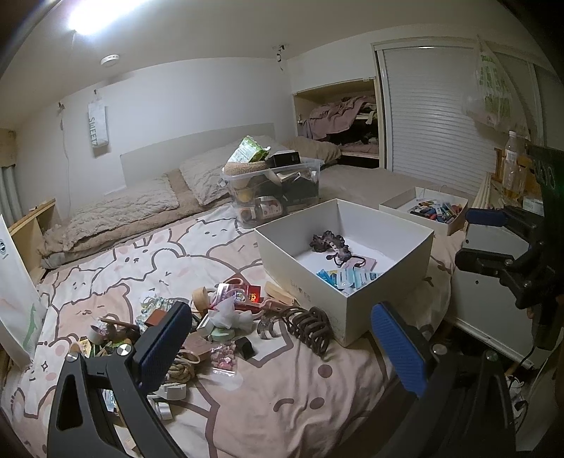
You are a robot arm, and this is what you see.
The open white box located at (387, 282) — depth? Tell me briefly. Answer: That's 29.5 cm.
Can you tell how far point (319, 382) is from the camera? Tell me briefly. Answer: It's about 26.2 cm away.
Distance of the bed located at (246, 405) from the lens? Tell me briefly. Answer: About 24.0 cm.
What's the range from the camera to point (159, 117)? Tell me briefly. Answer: It's about 106.5 cm away.
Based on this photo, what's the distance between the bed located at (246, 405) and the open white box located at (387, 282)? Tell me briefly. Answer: 27.6 cm or so.
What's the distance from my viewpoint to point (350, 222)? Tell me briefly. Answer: Somewhere near 57.9 cm.
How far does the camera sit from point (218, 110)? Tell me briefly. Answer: Approximately 127.6 cm.
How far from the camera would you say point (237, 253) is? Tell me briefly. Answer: Close to 63.8 cm.
